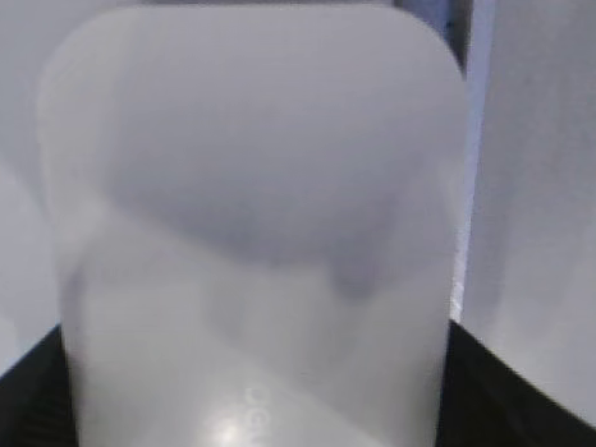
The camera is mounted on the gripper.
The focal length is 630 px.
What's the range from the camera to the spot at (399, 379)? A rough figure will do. 100 mm
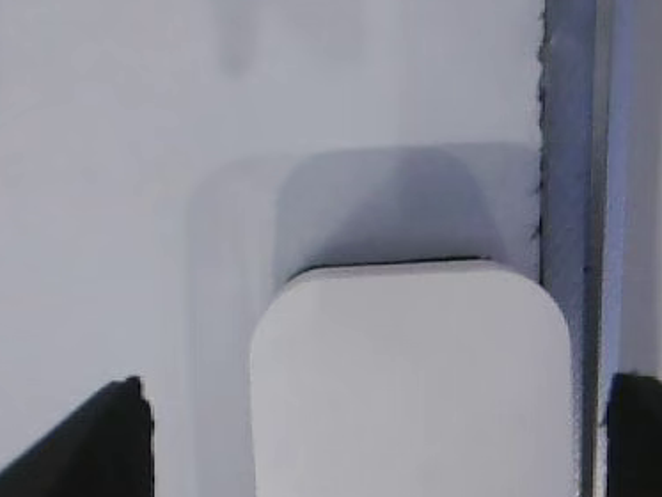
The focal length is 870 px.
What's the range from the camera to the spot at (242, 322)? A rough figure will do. 195 mm
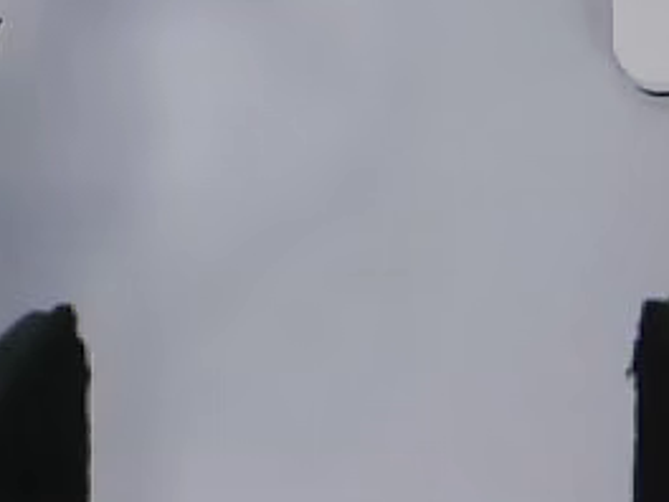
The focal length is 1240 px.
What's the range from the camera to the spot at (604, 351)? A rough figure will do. 425 mm
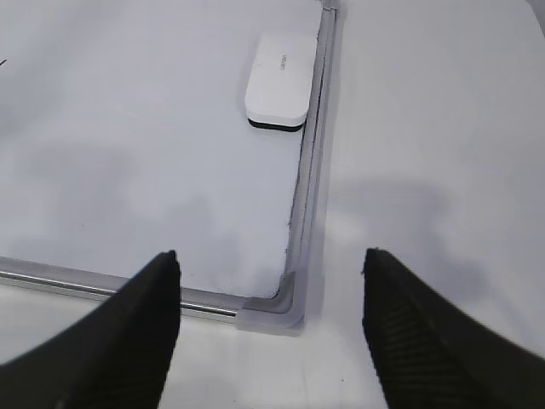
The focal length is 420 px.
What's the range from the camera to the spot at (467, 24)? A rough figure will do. 527 mm
